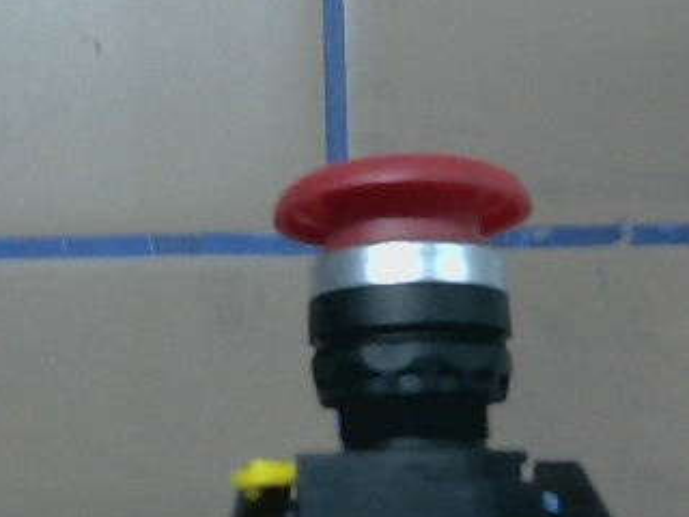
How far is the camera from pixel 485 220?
0.581 ft

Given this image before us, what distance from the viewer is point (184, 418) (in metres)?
0.441

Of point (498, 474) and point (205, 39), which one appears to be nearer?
point (498, 474)

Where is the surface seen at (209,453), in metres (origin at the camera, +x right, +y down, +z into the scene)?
(-0.058, 0.083, 0.441)

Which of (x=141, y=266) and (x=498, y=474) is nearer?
(x=498, y=474)

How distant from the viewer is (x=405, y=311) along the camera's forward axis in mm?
156

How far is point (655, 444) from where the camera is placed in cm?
45.3

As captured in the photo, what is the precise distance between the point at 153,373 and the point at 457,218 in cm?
29.6

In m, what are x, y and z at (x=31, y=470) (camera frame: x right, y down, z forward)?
(-0.133, 0.090, 0.436)

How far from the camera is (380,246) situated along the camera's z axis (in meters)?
0.163

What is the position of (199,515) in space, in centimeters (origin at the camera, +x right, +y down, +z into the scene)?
(-6.2, 10.9, 43.9)

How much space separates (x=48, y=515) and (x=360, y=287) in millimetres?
320

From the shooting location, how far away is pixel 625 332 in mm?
456

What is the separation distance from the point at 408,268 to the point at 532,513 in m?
0.041

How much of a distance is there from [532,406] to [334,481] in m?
0.315

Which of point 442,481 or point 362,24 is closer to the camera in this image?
point 442,481

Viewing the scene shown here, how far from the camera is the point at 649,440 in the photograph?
0.453 metres

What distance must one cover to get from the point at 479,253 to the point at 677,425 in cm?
32.3

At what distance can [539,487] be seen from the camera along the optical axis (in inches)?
5.87

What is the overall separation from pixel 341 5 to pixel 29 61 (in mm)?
146

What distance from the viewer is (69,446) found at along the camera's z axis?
0.437 meters
